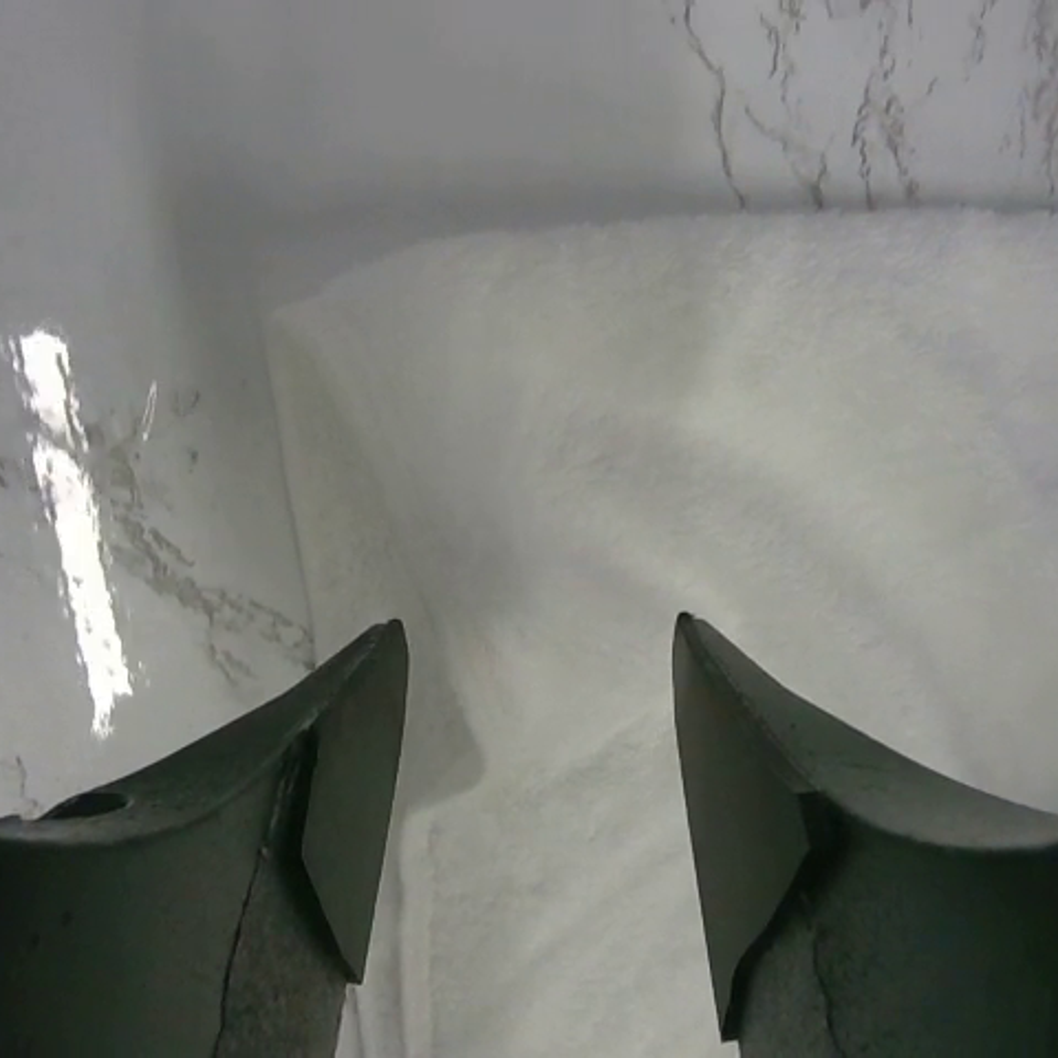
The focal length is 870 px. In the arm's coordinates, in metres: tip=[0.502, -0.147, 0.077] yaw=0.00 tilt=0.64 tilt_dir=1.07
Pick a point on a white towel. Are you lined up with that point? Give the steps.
White towel: at (922, 450)
Going straight down, the gripper lands at: (447, 529)
Error right in the picture ≈ 0.141 m
Error up in the picture ≈ 0.007 m
Picture right, in the arm's axes = (cos(yaw), sin(yaw)) = (cos(0.00), sin(0.00)) = (1.000, 0.000)
Picture up, in the arm's axes = (-sin(yaw), cos(yaw)) = (0.000, 1.000)
Move = error right · picture right + error up · picture up = 0.141 · (1.000, 0.000) + 0.007 · (0.000, 1.000) = (0.141, 0.007) m
New position = tip + move = (0.502, -0.147) + (0.141, 0.007) = (0.643, -0.140) m
Length of the move = √(0.141² + 0.007²) = 0.141 m
Lined up (within 0.02 m)? 0.141 ≥ 0.02, so no
